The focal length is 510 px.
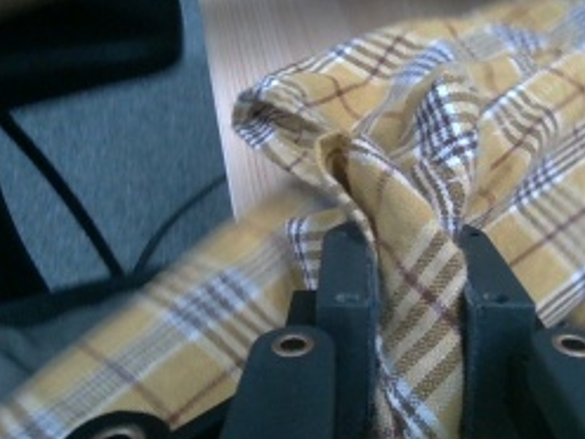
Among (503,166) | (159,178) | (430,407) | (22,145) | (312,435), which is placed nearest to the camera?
(312,435)

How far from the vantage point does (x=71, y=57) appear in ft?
0.755

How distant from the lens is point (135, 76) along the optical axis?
238mm

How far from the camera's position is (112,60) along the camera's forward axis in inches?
9.10

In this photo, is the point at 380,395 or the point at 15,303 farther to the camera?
the point at 15,303

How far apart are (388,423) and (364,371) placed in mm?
11

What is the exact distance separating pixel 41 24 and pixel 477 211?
8.11 inches

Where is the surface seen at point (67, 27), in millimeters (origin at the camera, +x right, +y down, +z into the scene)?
(-96, -83, 237)

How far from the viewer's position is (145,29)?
0.237 m

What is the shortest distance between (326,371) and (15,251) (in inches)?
14.14

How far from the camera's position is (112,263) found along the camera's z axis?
45.9 cm

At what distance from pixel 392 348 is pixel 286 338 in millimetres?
21

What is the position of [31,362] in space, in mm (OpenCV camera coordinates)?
(-126, 70, 265)

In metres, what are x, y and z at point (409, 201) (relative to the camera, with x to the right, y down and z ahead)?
(0.021, -0.003, 0.089)

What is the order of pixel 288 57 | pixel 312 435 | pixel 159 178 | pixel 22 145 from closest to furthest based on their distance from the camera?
pixel 312 435 < pixel 288 57 < pixel 22 145 < pixel 159 178

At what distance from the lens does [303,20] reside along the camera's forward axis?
22.9 centimetres

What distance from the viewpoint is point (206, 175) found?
98.7cm

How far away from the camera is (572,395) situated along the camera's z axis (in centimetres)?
5.7

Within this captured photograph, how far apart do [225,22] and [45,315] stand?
0.752 ft

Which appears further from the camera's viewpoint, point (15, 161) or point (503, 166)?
point (15, 161)

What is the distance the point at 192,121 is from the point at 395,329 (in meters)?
1.020

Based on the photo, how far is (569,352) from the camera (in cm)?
6.5

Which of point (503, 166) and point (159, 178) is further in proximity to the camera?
point (159, 178)
